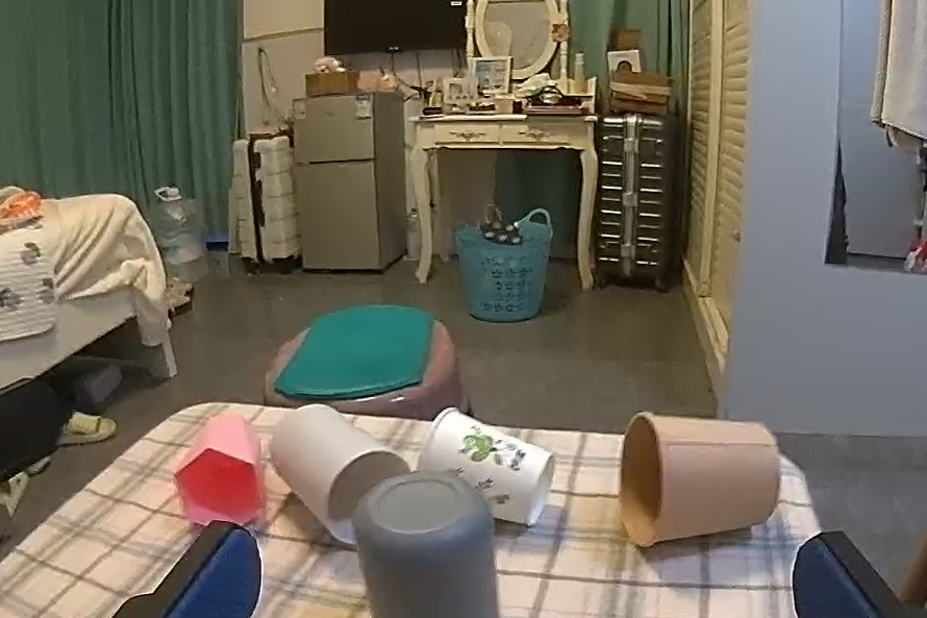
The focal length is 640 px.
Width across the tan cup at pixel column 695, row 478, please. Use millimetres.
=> Approx. 76 mm.
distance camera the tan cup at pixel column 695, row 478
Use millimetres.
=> Approx. 383 mm.
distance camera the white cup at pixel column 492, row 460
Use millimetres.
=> Approx. 426 mm.
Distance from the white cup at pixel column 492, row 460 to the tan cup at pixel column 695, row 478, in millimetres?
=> Approx. 135 mm.
